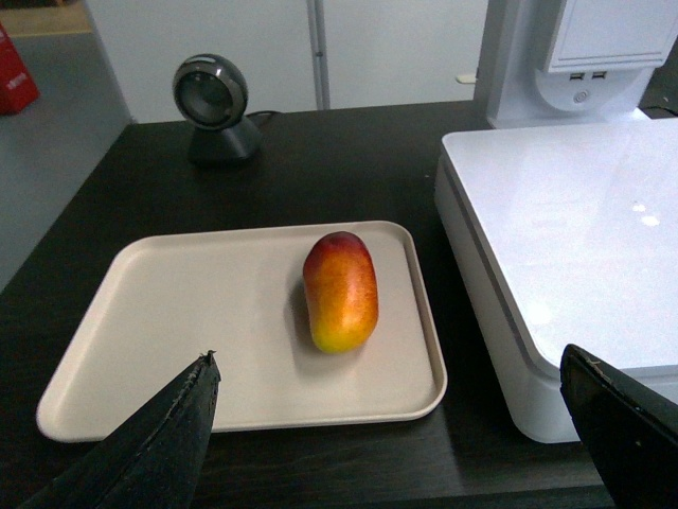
> How far past the fingertips, in the pointing direction, is the beige tray (cm)?
25.3
> left shift needed to align gripper with the beige tray?
Yep.
